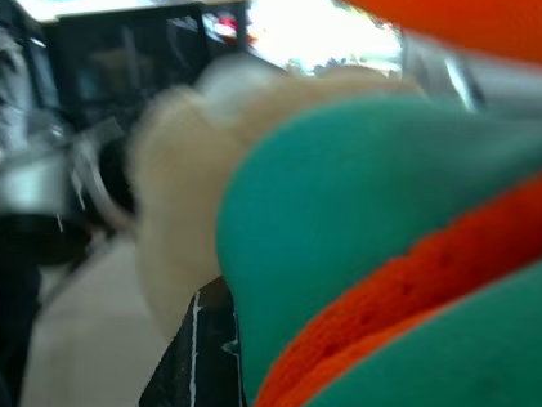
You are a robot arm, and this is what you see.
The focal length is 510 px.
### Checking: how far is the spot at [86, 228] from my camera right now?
28.8 cm

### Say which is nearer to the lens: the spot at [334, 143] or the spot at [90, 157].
the spot at [334, 143]

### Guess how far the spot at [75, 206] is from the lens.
27.8 cm

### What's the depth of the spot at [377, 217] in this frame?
6.4 cm

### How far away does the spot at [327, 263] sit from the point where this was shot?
6.5 cm

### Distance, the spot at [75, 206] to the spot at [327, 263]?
24.3 cm

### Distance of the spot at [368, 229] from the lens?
6.4 cm

